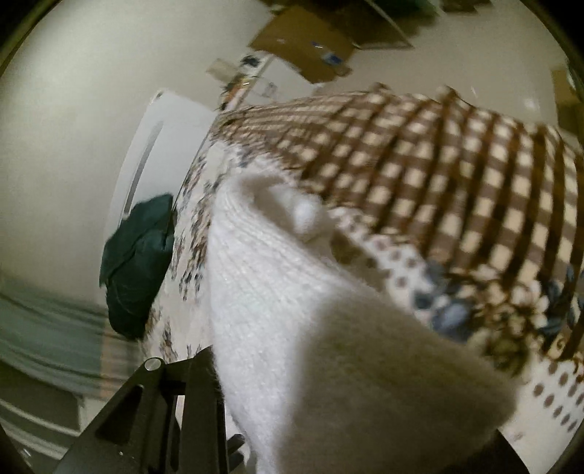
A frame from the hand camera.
Q: What's the depth to the spot at pixel (230, 60)? Round it. Spell it out.
A: forty-one inches
Q: How far does the camera sit from the spot at pixel (318, 63)? Round it. Spell it out.
A: forty-two inches
Q: Seen from the camera, which is farther off, the spot at pixel (179, 154) or the spot at pixel (361, 106)?
A: the spot at pixel (179, 154)
